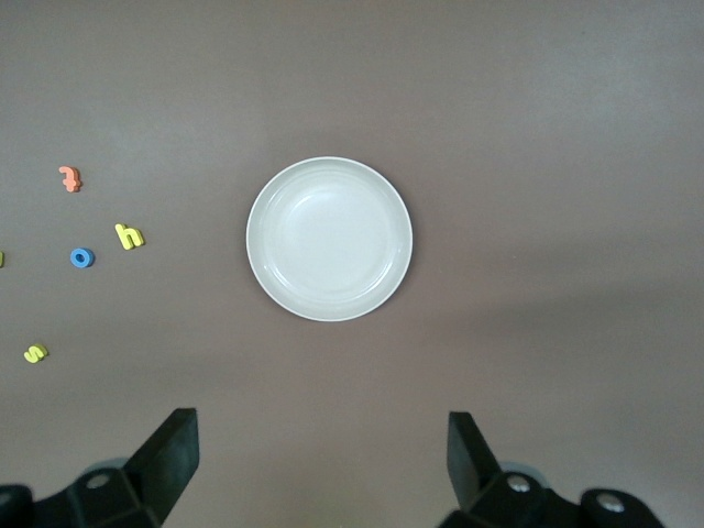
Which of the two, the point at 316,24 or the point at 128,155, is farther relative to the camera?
the point at 128,155

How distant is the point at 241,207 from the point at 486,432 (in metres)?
0.433

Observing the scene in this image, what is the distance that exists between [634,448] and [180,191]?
2.210 feet

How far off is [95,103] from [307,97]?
0.258 m

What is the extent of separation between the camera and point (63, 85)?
1.658 ft

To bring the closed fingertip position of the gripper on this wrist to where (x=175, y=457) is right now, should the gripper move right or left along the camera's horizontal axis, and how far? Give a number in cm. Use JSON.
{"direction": "left", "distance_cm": 4.4}

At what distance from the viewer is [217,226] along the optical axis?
533mm

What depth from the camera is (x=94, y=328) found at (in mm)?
563

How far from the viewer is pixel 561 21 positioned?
475 mm

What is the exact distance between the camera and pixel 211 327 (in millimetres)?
558

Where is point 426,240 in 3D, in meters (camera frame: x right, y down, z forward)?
(0.088, -0.031, 0.525)

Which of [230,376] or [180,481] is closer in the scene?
[180,481]

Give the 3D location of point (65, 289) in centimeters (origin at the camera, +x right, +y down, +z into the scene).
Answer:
(-38.1, 3.2, 55.5)

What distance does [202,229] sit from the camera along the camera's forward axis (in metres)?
0.535

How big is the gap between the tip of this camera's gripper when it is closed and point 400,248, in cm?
36.6

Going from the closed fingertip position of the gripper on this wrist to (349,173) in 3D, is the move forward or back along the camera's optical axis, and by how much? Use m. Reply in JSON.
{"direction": "forward", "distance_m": 0.341}

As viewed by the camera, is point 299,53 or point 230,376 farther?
point 230,376

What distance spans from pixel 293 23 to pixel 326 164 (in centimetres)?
16.4

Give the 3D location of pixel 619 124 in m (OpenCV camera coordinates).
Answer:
(0.310, -0.165, 0.493)

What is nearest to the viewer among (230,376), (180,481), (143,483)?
(143,483)

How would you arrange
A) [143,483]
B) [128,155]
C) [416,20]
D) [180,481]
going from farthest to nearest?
[128,155] > [416,20] > [180,481] > [143,483]

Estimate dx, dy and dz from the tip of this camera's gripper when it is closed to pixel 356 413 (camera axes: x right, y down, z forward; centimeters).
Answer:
(1.4, 13.6, 40.1)

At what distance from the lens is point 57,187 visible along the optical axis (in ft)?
1.736

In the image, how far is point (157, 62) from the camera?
1.633ft

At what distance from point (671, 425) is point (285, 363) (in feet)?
1.677

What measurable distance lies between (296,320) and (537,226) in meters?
0.322

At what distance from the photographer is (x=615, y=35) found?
476 mm
